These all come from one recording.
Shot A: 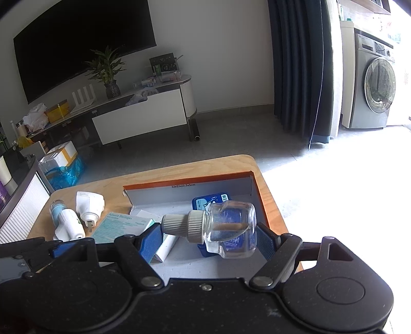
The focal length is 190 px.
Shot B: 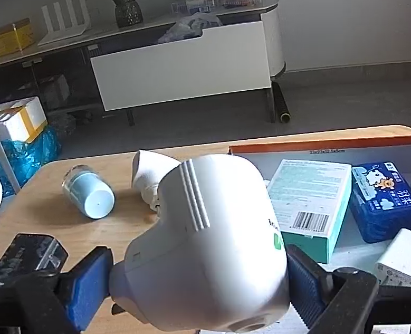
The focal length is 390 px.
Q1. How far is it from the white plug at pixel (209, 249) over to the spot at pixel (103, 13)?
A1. 164.6 cm

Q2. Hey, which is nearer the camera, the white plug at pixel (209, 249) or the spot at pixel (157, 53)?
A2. the white plug at pixel (209, 249)

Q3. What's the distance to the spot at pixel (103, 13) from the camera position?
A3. 154.6 cm

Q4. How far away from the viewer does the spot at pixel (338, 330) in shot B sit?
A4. 6.8 cm

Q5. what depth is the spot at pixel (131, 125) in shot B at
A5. 163.1 cm

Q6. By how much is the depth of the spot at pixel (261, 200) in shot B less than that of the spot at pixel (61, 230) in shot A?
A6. 13.9 cm

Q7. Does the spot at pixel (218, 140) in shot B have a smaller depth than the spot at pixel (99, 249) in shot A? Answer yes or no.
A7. no

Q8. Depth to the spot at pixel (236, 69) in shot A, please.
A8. 128.7 cm

